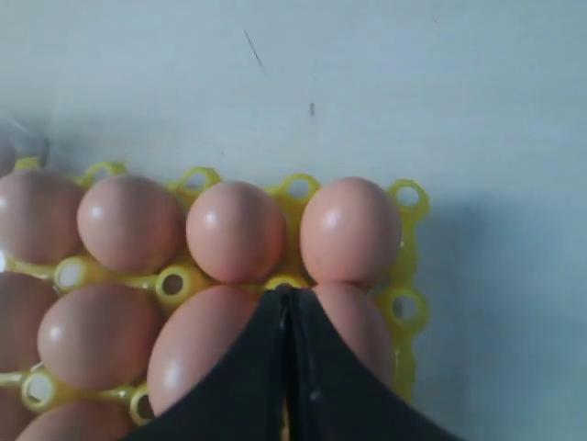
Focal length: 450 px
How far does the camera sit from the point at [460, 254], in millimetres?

227 millimetres

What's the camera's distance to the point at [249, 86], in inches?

10.7 inches

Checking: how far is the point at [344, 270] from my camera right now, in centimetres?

17.3 centimetres

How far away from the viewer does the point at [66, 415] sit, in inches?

6.4 inches

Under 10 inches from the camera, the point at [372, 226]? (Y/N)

Y

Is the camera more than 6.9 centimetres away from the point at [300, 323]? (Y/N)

Y

